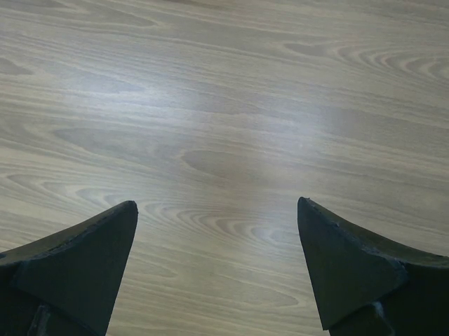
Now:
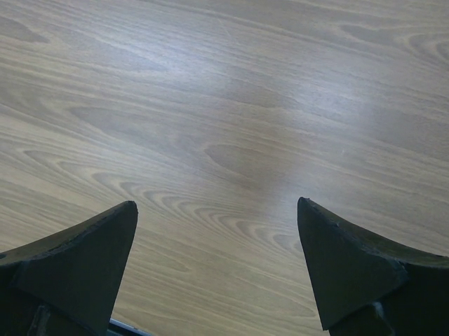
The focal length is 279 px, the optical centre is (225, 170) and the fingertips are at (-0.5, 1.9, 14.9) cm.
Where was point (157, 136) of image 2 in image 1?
[137, 148]
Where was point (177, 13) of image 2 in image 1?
[148, 42]
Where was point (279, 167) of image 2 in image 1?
[248, 165]
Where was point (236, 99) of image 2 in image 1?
[205, 109]
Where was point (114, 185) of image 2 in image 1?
[97, 199]
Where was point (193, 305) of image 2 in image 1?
[182, 311]
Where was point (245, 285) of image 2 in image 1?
[230, 282]
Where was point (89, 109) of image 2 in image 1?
[72, 130]
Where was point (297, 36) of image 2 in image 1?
[250, 54]
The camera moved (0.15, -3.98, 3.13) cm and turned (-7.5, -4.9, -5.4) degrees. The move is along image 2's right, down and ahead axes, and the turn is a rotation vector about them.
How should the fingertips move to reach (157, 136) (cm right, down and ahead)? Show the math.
Match in image 1: (137, 148)
Lens distortion: small
Corrected for the turn = (137, 148) rotated by (7.5, 4.9, 5.4) degrees = (165, 104)
Disparity in y = 104 - 136 = -32 px
Pixels from centre = 104 - 170 = -66 px
Depth = (focal length * move down - pixels from centre * move ahead) / disparity = (279 * (-3.98) - (-66) * 3.13) / (-32) = (-1110.42 - (-206.58)) / (-32) = -903.84 / (-32) = 28.2 cm
Right of the camera = (x - centre x) * depth / focal length = (157 - 225) * 28.2 / 279 = -6.9 cm
Down from the camera = (y - centre y) * depth / focal length = (136 - 170) * 28.2 / 279 = -3.4 cm
From the fingertips = (right, down, depth) - fingertips = (-6.9, -3.4, 28.2) - (-0.5, 1.9, 14.9) = (-6.4, -5.3, 13.3) cm
If I closed now, would that point be between the fingertips? no
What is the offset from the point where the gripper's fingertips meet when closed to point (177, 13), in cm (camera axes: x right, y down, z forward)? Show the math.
Match in image 1: (148, 42)
Lens distortion: small
Corrected for the turn = (148, 42) rotated by (7.5, 4.9, 5.4) degrees = (183, -8)
Disparity in y = -8 - 13 = -21 px
Pixels from centre = -8 - 170 = -178 px
Depth = (focal length * move down - pixels from centre * move ahead) / disparity = (279 * (-3.98) - (-178) * 3.13) / (-21) = (-1110.42 - (-557.14)) / (-21) = -553.28 / (-21) = 26.3 cm
Right of the camera: about -4.7 cm
Down from the camera: about -15.0 cm
From the fingertips = (right, down, depth) - fingertips = (-4.7, -15.0, 26.3) - (-0.5, 1.9, 14.9) = (-4.2, -16.9, 11.4) cm
If I closed now, would that point be between the fingertips? no
